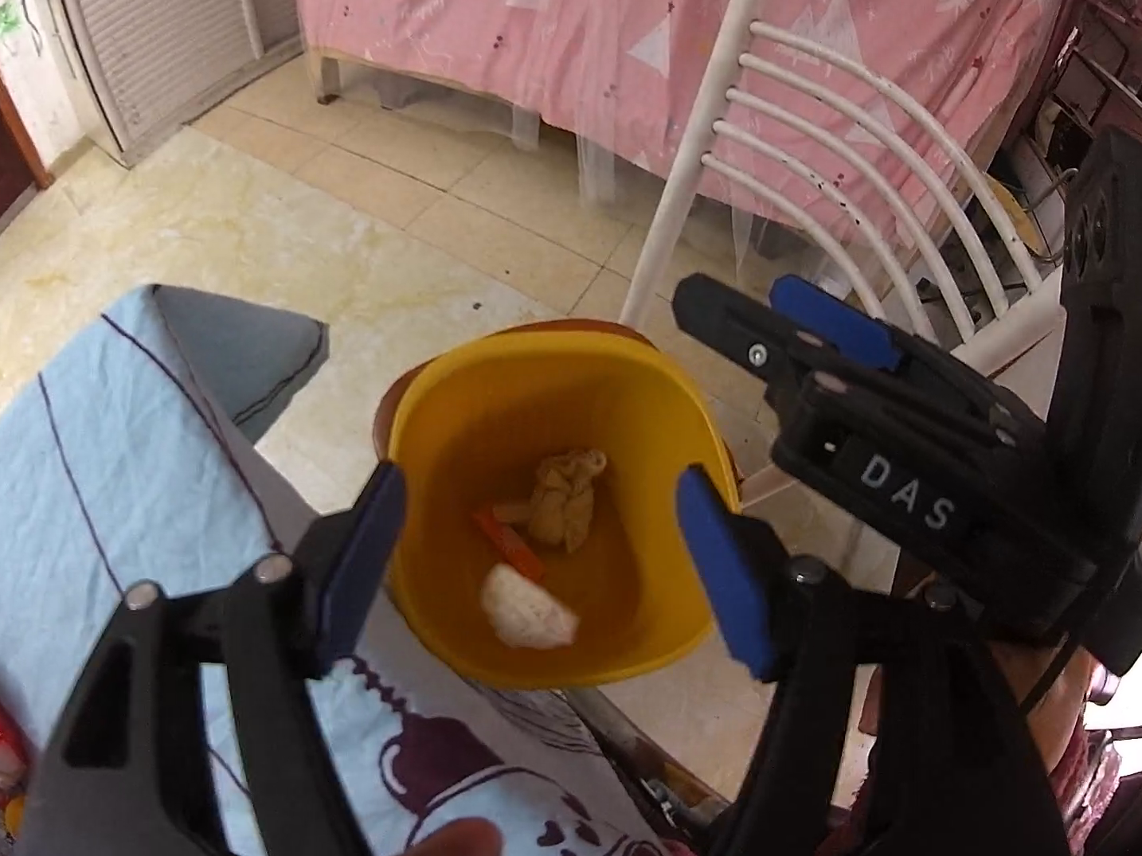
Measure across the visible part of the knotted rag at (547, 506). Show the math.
Actual span ≈ 8.6 cm
Edge pixels: (537, 542), (562, 454)
Span in the image = √((562 - 537)² + (542 - 454)²) = 91 px
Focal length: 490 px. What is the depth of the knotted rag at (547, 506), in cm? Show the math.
Depth = focal length × actual span / span in the image = 490 × 8.6 / 91 = 46.3 cm
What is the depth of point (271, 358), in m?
0.335
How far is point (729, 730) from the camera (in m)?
0.697
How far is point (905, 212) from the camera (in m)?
0.281
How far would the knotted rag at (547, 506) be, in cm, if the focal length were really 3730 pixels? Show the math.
Depth = focal length × actual span / span in the image = 3730 × 8.6 / 91 = 352.5 cm
